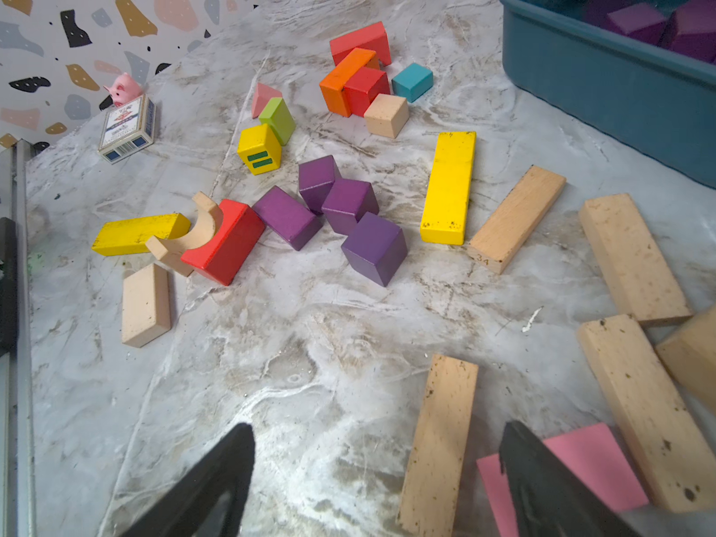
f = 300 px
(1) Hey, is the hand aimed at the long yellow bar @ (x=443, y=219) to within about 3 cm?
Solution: no
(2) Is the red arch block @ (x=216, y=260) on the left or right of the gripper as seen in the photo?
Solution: left
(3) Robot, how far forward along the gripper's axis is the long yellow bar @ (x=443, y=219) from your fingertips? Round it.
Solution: 13 cm
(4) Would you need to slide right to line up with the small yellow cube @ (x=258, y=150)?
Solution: no
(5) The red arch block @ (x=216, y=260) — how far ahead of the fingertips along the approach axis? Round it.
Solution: 14 cm
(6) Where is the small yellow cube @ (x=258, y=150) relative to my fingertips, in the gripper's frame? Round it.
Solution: left: 11 cm; up: 5 cm; forward: 23 cm
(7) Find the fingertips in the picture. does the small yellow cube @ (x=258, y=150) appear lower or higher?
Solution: higher
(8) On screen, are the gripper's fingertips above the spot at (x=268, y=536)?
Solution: yes
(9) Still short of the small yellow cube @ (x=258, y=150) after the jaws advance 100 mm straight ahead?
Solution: yes
